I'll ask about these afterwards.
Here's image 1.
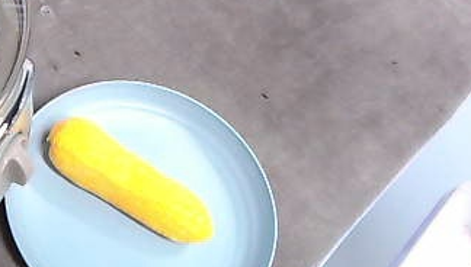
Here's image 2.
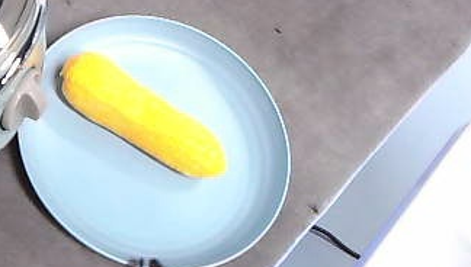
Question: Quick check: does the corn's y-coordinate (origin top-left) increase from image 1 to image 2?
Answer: no

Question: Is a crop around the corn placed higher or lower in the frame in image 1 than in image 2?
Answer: lower

